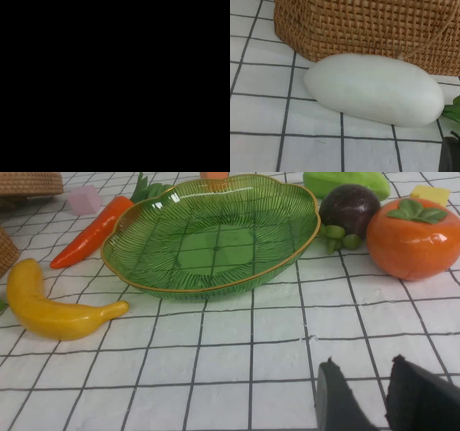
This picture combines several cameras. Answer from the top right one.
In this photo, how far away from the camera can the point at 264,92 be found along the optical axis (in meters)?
0.25

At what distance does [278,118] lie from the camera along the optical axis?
0.771 ft

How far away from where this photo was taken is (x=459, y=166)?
3.50 inches

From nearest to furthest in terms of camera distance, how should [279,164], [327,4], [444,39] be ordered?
[279,164], [327,4], [444,39]

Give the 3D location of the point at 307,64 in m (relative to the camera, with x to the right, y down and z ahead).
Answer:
(-0.037, -0.022, 0.284)

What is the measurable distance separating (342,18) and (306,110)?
0.289ft

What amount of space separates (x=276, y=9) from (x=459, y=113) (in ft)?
0.68

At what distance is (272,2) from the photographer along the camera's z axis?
0.35 meters

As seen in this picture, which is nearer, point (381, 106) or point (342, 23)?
point (381, 106)

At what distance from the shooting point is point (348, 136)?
0.766ft

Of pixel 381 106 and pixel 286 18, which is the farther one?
pixel 286 18

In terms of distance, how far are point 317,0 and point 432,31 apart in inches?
4.48

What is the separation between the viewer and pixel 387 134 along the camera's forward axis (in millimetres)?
242

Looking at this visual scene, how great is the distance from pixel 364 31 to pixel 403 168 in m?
0.13

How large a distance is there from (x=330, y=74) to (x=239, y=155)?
0.09 m

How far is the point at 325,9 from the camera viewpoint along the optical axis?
24.2 cm

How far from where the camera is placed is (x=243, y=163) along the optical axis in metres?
0.20

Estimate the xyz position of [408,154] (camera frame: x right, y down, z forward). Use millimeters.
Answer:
(54, 58, 231)

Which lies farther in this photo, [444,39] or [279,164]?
[444,39]

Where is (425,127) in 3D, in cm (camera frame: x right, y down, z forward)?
(7.6, 3.9, 25.6)

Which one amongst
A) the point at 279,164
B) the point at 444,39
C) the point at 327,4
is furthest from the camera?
the point at 444,39

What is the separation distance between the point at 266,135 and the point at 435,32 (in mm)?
180

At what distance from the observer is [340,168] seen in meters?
0.21
